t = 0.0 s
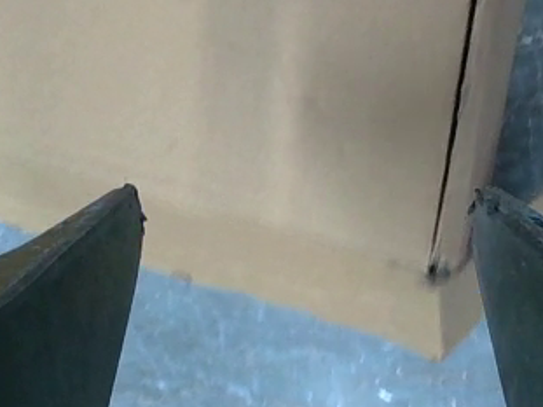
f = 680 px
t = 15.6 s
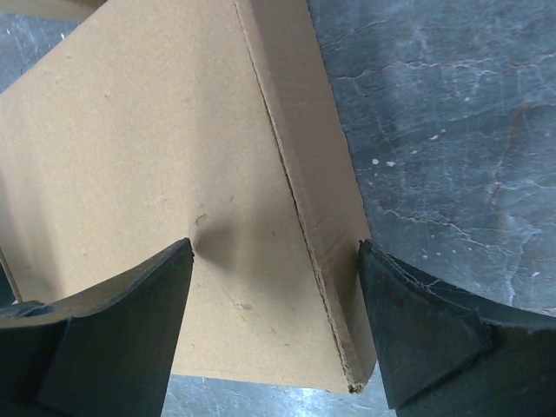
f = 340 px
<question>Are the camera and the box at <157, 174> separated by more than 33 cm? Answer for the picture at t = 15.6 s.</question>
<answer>No.</answer>
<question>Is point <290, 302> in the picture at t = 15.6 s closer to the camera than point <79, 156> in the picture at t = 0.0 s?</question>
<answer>Yes.</answer>
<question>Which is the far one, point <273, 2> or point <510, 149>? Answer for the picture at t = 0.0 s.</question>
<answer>Point <510, 149>.</answer>
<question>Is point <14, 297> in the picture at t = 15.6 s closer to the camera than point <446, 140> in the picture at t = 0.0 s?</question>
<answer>No.</answer>
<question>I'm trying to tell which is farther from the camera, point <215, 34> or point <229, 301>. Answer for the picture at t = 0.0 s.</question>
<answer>Point <229, 301>.</answer>
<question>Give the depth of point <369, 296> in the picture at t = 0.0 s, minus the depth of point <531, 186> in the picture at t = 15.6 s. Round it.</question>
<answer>6 cm.</answer>
